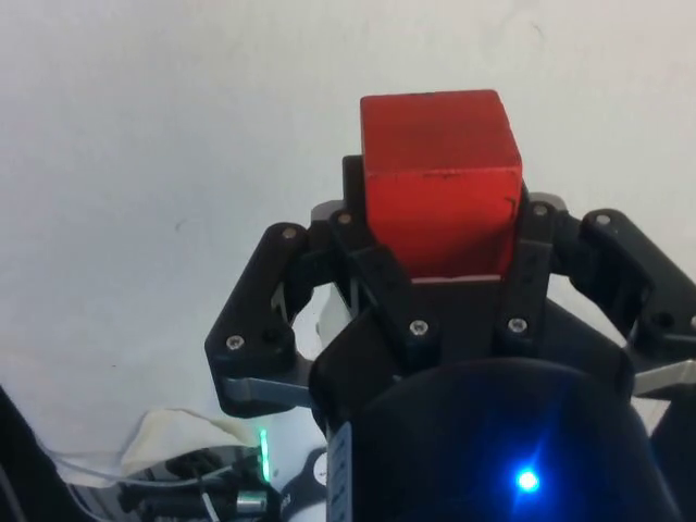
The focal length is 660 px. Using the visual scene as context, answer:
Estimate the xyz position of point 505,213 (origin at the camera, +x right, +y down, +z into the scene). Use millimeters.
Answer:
(41, -16, 176)

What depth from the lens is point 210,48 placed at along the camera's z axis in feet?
1.593

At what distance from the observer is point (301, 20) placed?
47.9 centimetres

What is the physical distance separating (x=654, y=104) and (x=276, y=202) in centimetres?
33.6

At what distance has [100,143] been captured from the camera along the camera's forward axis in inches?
20.81

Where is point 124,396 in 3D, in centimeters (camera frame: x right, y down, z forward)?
(-25.7, 14.1, 75.8)

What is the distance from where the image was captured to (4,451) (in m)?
0.821

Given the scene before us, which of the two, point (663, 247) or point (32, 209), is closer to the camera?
point (32, 209)

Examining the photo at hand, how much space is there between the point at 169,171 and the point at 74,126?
0.257 feet

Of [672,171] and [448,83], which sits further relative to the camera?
[672,171]

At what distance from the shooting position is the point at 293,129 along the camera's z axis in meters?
0.541

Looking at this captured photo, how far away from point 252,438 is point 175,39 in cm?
47.0

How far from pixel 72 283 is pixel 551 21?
0.477m

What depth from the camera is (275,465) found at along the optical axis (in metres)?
0.725

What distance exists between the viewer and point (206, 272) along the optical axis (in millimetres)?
639

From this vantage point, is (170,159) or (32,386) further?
(32,386)

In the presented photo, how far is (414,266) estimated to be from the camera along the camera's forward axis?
0.616 feet
